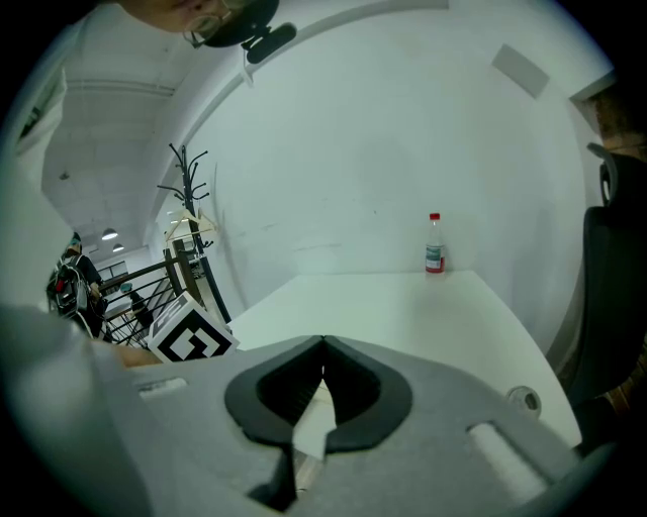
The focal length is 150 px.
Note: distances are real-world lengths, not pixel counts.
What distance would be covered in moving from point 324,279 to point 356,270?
156 mm

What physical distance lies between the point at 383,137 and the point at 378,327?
664mm

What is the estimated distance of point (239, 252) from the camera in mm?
1057

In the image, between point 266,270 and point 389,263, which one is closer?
point 389,263

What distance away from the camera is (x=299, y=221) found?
75.0 centimetres

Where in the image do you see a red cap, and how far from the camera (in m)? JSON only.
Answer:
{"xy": [435, 216], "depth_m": 0.419}

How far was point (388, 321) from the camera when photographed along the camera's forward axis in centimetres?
34.9

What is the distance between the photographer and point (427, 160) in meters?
0.446

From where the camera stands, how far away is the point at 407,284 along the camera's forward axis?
0.501 metres

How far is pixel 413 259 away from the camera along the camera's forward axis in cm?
56.9

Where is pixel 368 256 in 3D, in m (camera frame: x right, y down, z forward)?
(0.193, -0.001, 0.651)

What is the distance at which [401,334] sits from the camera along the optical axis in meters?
0.295

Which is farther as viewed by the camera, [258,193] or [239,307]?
[239,307]

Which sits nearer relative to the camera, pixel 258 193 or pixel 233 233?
pixel 258 193

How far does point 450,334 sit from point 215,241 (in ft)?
5.180

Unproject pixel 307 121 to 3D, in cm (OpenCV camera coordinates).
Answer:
(-7.8, -64.3, 57.8)

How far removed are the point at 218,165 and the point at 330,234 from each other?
104.5 cm

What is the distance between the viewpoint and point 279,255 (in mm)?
875
